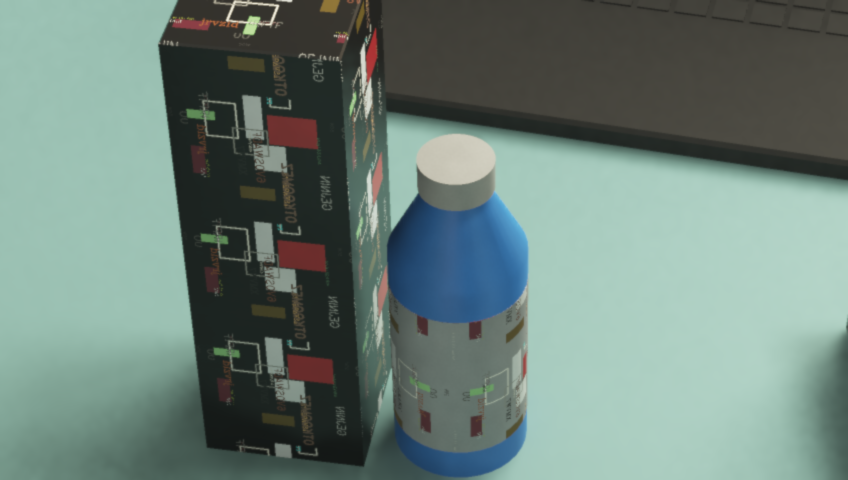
The z-distance from the camera to the bottle at [458, 315] is 91.0 cm.
Relative to the camera, the point at [308, 95] sits at a depth of 84.9 cm.
Relative to the camera, the point at [487, 189] sits at a depth of 89.2 cm.
distance from the bottle at [458, 315] to the box at [283, 218] is roughly 7.8 cm
